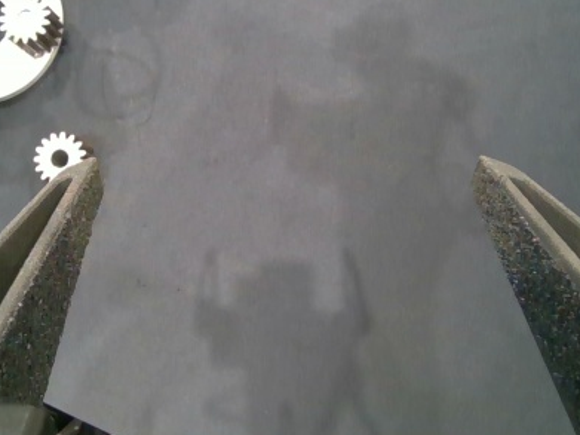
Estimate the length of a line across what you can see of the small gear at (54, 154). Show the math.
Real size ~ 3.7 cm
Endpoints: (35, 166), (76, 141)
Size in pixels = sqrt((76 - 35)**2 + (166 - 141)**2) = 48 px
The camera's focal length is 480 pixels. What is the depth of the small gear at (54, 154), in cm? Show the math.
Distance = focal length * real size / size in pixels = 480 * 3.7 / 48 = 37.0 cm
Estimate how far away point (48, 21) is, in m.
0.380
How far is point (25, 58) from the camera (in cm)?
40.1
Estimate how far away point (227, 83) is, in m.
0.396
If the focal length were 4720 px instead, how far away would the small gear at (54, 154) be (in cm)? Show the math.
Distance = focal length * real size / size in pixels = 4720 * 3.7 / 48 = 363.8 cm
